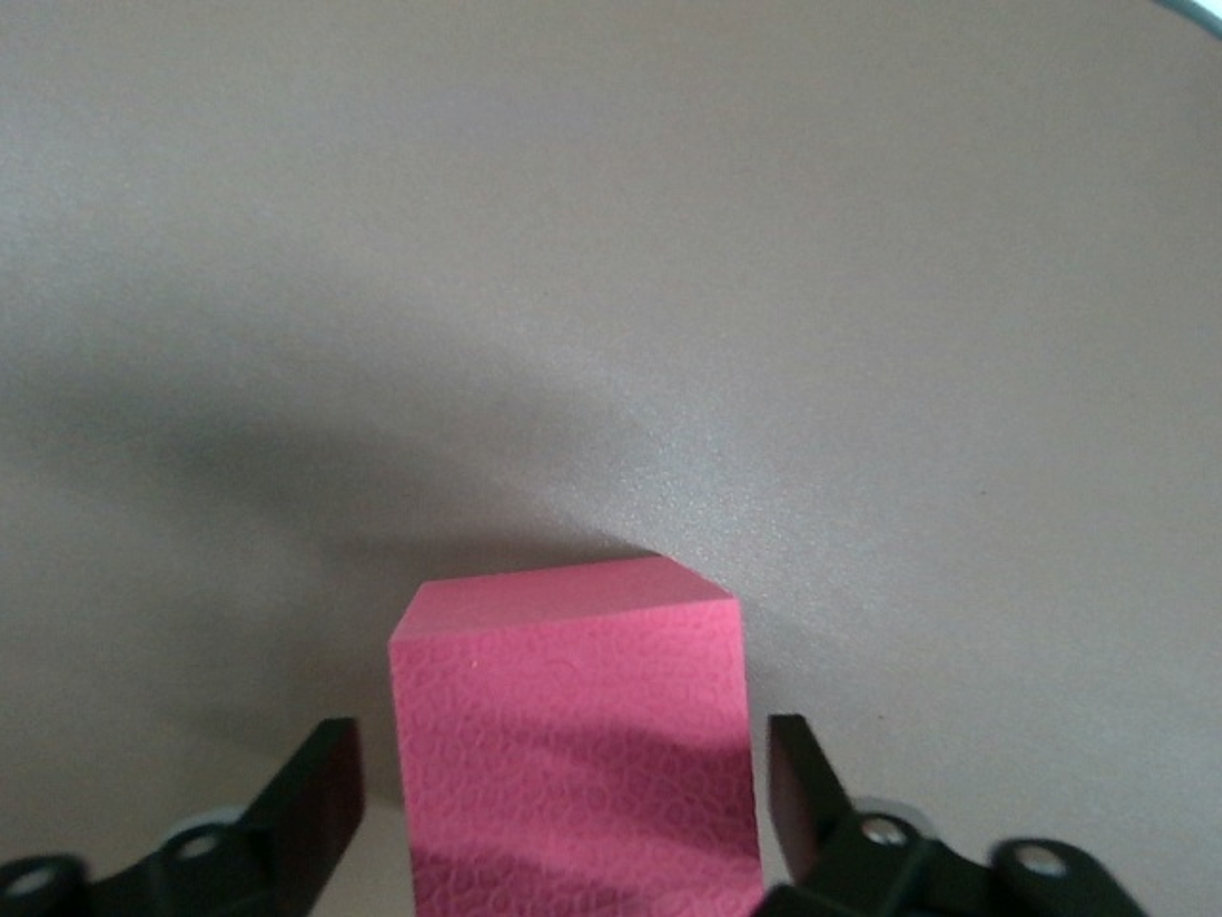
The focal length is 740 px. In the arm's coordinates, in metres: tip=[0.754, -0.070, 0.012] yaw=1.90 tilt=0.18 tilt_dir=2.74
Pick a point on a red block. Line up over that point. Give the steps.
Red block: pixel (575, 726)
Where the gripper would land: (567, 730)
Gap right in the picture ≈ -0.001 m
Gap up in the picture ≈ 0.015 m
Picture right, in the arm's axes = (cos(yaw), sin(yaw)) = (cos(1.90), sin(1.90)) = (-0.323, 0.946)
Picture up, in the arm's axes = (-sin(yaw), cos(yaw)) = (-0.946, -0.323)
Move = gap right × picture right + gap up × picture up = -0.001 × (-0.323, 0.946) + 0.015 × (-0.946, -0.323) = (-0.014, -0.006) m
New position = tip + move = (0.754, -0.070) + (-0.014, -0.006) = (0.740, -0.076) m
Length of the move = √((-0.014)² + (-0.006)²) = 0.015 m
Lined up already (within 0.02 m)? 0.015 < 0.02, so yes
